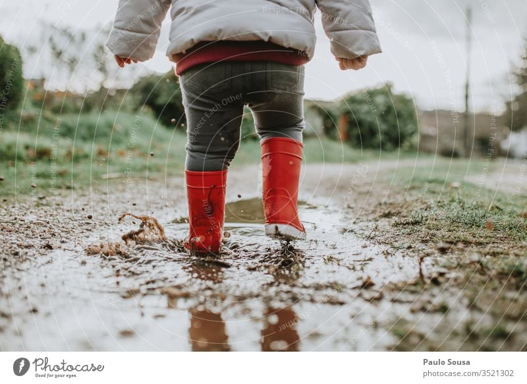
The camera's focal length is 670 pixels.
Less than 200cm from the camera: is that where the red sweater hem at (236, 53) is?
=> Yes.
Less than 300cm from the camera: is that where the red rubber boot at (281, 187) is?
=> Yes.
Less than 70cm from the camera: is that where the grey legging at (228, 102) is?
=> No.
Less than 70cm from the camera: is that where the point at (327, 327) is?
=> No.
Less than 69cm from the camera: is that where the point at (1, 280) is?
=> No.
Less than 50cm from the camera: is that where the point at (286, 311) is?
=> No.
